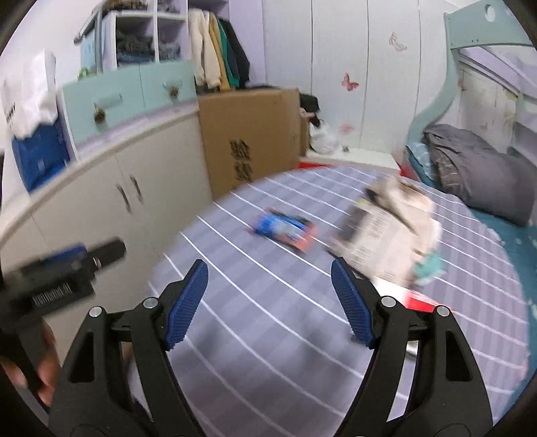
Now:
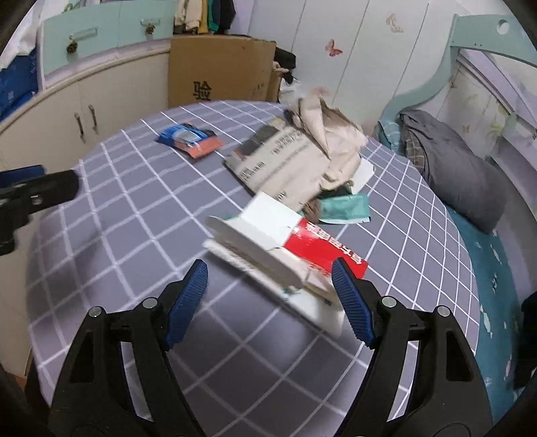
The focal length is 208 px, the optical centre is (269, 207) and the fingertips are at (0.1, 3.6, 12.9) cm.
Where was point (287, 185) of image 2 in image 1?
[392, 266]
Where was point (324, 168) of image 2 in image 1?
[414, 244]
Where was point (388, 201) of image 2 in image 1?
[452, 248]
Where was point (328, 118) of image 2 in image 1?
[404, 193]
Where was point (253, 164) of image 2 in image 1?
[360, 251]
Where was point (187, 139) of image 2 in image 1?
[289, 232]
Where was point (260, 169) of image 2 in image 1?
[368, 256]
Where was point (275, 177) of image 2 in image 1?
[382, 261]
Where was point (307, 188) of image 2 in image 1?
[405, 265]
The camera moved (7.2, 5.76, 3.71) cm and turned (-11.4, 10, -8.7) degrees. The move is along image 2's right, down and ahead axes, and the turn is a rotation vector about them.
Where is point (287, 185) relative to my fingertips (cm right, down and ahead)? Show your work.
Match in image 1: (392, 266)
Lens distortion: too large to triangulate
Estimated depth: about 17.8 cm
Right of the camera = (x - centre x) * depth / focal length = (287 - 269) * 17.8 / 208 = 1.5 cm
Down from the camera = (y - centre y) * depth / focal length = (185 - 207) * 17.8 / 208 = -1.9 cm
Offset = (right, down, depth) - fingertips = (1.5, -1.9, 17.8) - (0.1, 3.6, 12.9) = (1.4, -5.5, 4.9) cm
Would the fingertips close on that exact spot? no
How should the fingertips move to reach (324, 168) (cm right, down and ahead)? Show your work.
Match in image 1: (414, 244)
Lens distortion: too large to triangulate
Estimated depth: about 18.0 cm
Right of the camera: about 5.0 cm
Down from the camera: about -3.5 cm
Offset = (right, down, depth) - fingertips = (5.0, -3.5, 18.0) - (0.1, 3.6, 12.9) = (4.9, -7.1, 5.1) cm
Would the fingertips close on that exact spot? no
